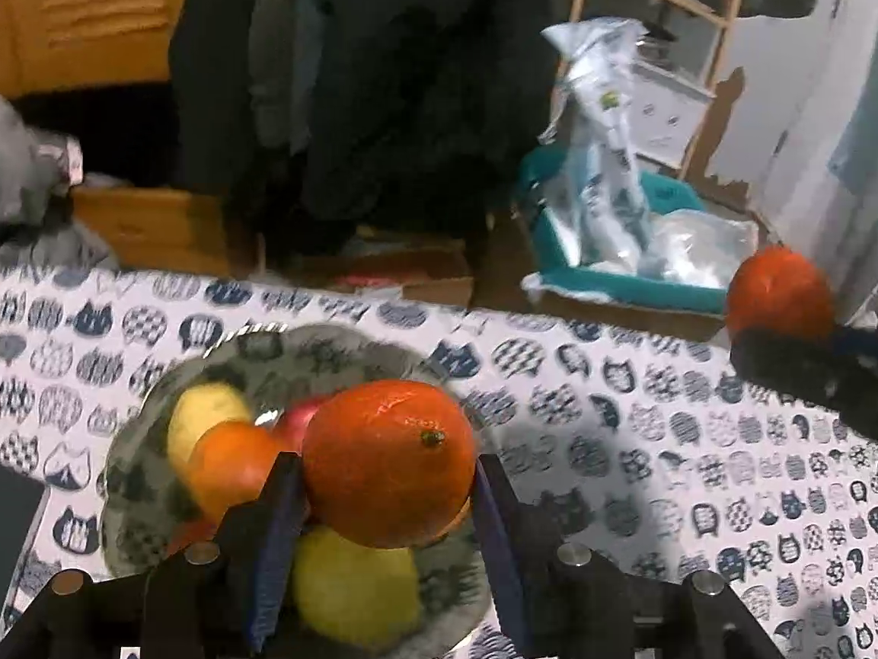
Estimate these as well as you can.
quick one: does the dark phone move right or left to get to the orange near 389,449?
right

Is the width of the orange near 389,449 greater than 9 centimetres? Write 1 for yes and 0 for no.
0

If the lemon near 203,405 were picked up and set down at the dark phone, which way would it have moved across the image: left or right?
left

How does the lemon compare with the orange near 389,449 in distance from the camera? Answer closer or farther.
farther

